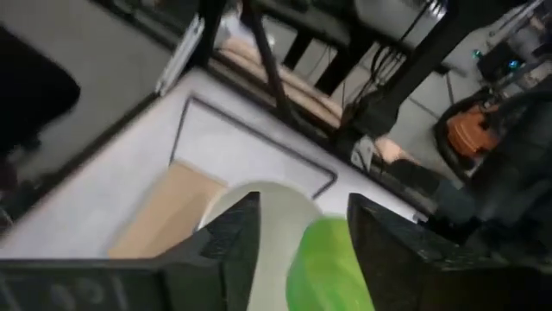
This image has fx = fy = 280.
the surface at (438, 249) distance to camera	0.062 metres.
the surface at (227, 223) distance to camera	0.078 metres.
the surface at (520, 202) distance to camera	0.202 metres.
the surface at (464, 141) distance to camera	2.727 metres.
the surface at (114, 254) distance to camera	0.357 metres.
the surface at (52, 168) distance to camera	0.406 metres.
